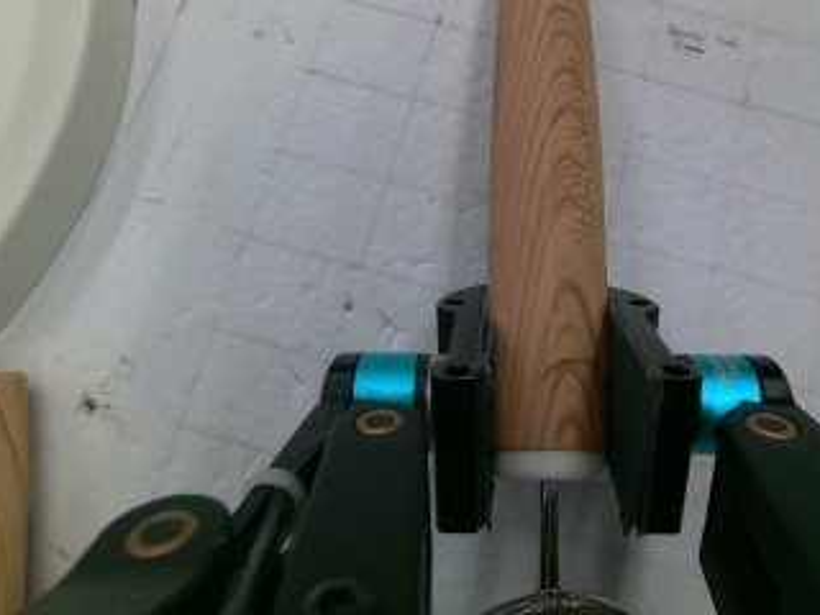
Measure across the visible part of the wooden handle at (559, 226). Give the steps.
Actual size ≈ 1.7 cm
Edge pixels: (490, 226), (603, 226)
Size in pixels = 603 − 490 = 113 px
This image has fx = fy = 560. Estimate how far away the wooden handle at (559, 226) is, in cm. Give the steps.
Distance = focal length × actual size / size in pixels = 560 × 1.7 / 113 = 8.4 cm
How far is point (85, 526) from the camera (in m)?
0.103
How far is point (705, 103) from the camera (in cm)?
12.3
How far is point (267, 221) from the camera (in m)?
0.115
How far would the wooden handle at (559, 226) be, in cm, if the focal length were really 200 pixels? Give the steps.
Distance = focal length × actual size / size in pixels = 200 × 1.7 / 113 = 3.0 cm
